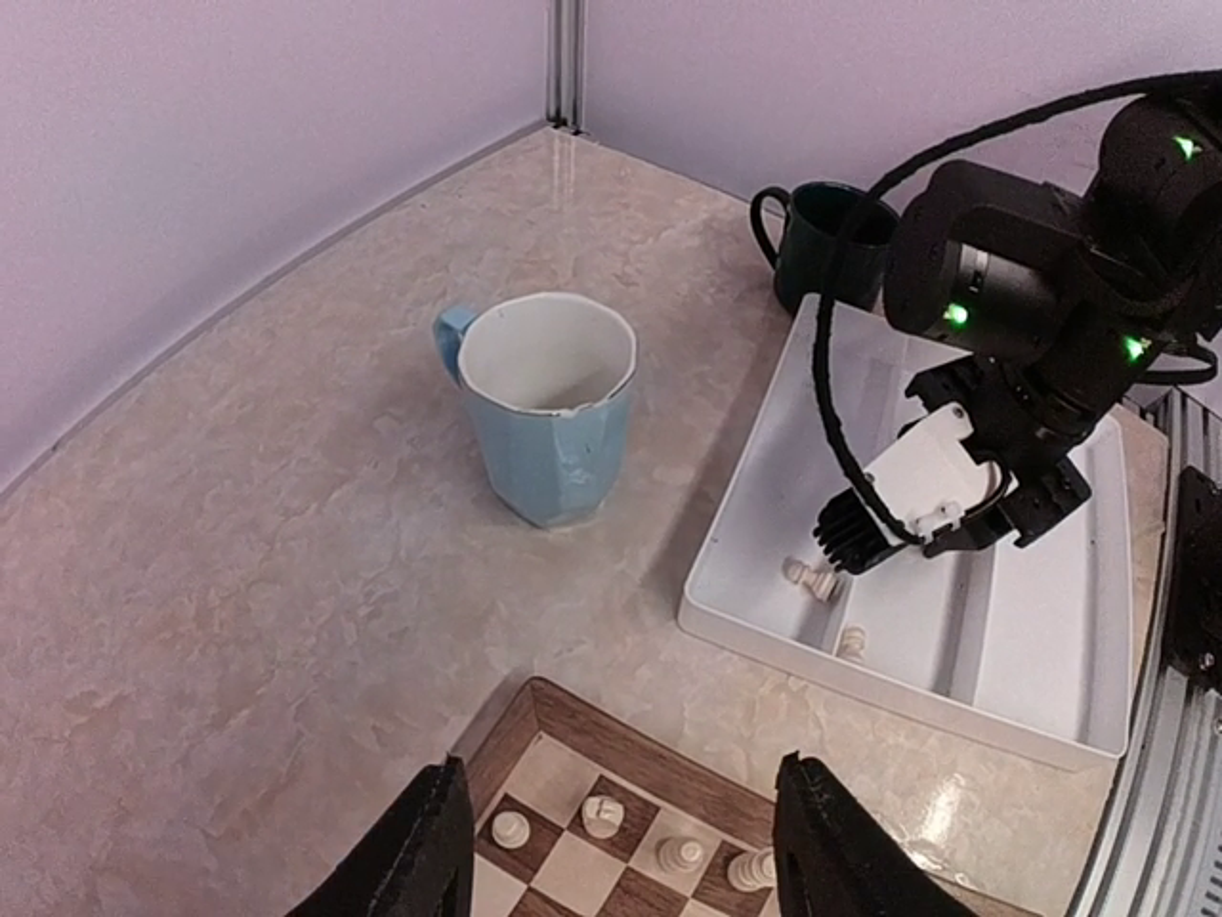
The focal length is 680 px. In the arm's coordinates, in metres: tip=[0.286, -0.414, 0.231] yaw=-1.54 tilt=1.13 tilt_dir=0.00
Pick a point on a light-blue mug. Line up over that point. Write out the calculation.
Light-blue mug: at (541, 363)
Spot straight below the gripper: (594, 874)
Offset right in the image: about -0.030 m
Offset up in the image: about 0.243 m
Image right, in the arm's axes = (cos(yaw), sin(yaw)) = (cos(-1.54), sin(-1.54)) = (0.031, -1.000)
Image up, in the arm's axes = (-sin(yaw), cos(yaw)) = (1.000, 0.031)
Move = offset right * image right + offset up * image up = -0.030 * (0.031, -1.000) + 0.243 * (1.000, 0.031) = (0.242, 0.038) m
Goal = tip + move = (0.286, -0.414) + (0.242, 0.038) = (0.528, -0.376) m
Length of the move = sqrt(0.242^2 + 0.038^2) = 0.245 m
Lined up before moving (within 0.02 m)? 0.245 >= 0.02, so no
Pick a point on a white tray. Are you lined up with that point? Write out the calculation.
White tray: at (999, 648)
Spot straight below the gripper: (594, 874)
Offset right in the image: about 0.237 m
Offset up in the image: about 0.105 m
Image right, in the arm's axes = (cos(yaw), sin(yaw)) = (cos(-1.54), sin(-1.54)) = (0.031, -1.000)
Image up, in the arm's axes = (-sin(yaw), cos(yaw)) = (1.000, 0.031)
Move = offset right * image right + offset up * image up = 0.237 * (0.031, -1.000) + 0.105 * (1.000, 0.031) = (0.112, -0.234) m
Goal = tip + move = (0.286, -0.414) + (0.112, -0.234) = (0.398, -0.648) m
Length of the move = sqrt(0.112^2 + (-0.234)^2) = 0.259 m
Lined up (within 0.02 m)? 0.259 >= 0.02, so no
